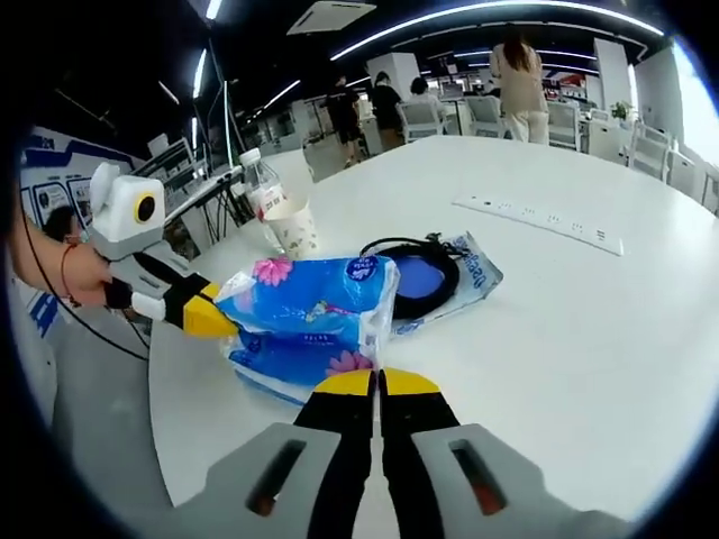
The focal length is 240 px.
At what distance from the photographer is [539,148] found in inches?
22.80

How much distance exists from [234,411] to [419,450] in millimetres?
212

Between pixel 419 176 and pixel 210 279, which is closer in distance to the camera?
pixel 210 279

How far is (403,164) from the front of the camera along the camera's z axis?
63.2cm

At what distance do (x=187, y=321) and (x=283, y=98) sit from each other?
18.528 ft

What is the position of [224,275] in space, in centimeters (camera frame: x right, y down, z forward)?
(-27.7, 2.7, 38.0)

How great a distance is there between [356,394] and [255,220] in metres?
0.601

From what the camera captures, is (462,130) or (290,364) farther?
(462,130)

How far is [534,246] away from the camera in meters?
0.247

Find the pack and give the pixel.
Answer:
(315, 319)

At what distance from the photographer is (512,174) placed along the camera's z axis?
0.433 meters

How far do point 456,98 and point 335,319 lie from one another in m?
3.617

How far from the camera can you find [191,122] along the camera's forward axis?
2998mm

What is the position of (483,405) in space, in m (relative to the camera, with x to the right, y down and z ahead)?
(0.080, 0.105, 0.134)

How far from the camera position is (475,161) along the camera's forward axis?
1.786ft

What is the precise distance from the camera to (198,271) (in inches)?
17.00

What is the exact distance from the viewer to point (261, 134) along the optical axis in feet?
14.100

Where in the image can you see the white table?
(584,313)

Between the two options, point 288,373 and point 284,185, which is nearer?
point 288,373
